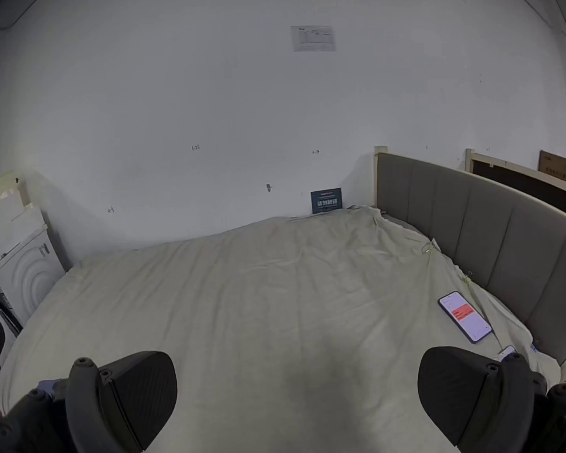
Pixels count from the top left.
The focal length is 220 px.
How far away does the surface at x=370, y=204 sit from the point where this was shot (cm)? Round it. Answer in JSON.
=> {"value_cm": 126}
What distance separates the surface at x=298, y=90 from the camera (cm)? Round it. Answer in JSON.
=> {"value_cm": 99}
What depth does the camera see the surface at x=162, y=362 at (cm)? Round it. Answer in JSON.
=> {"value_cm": 8}
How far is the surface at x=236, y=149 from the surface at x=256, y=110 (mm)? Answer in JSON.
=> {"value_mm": 222}
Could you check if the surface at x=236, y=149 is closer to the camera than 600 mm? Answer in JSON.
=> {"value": false}
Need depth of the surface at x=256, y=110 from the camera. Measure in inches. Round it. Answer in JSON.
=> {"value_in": 40}
